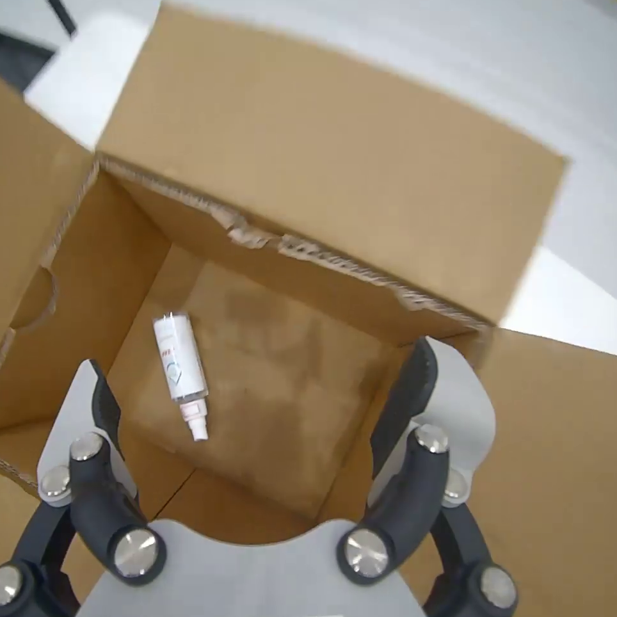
What does the spray bottle located at [180, 365] measure across?
[A] 0.9 inches
[B] 0.5 inches
[C] 1.5 inches
[D] 0.3 inches
C
How much distance separates the camera from the open cardboard box located at [313, 151]?
[A] 31.2 inches
[B] 8.1 inches
[C] 15.9 inches
B
